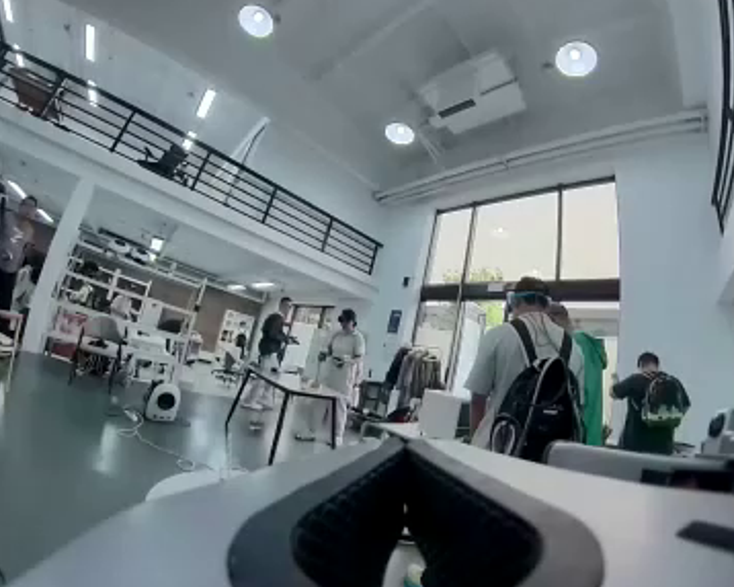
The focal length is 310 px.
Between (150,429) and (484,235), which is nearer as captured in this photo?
(150,429)

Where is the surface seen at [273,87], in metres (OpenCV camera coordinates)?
(-1.988, -4.182, 5.567)

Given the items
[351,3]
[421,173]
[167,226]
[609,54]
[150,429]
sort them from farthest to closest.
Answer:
1. [421,173]
2. [167,226]
3. [351,3]
4. [609,54]
5. [150,429]

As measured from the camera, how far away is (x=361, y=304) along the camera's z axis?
23.472 ft

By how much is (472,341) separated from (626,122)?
183.41 inches

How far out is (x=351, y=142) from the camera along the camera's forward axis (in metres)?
6.69

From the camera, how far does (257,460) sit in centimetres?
272.2

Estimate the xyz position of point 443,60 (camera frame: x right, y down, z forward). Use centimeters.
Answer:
(127.0, -411.6, 455.0)

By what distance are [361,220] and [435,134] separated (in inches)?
101.41

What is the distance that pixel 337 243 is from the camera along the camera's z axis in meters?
6.71

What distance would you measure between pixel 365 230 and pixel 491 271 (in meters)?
3.22

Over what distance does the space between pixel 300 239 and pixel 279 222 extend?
502 mm

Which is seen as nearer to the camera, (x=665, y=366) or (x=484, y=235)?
(x=665, y=366)

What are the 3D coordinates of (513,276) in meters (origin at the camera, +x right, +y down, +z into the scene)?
(2.475, -0.289, 4.879)

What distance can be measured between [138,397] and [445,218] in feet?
20.18

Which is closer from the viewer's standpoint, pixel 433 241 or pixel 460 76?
pixel 460 76

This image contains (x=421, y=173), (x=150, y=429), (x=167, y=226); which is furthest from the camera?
(x=421, y=173)

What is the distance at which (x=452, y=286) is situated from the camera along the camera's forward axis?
18.639ft

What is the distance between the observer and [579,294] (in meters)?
3.99

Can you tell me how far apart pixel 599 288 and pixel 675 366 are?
152.2 centimetres

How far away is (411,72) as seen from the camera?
4991mm

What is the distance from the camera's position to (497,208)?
549.8 centimetres

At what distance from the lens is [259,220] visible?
5.47 m
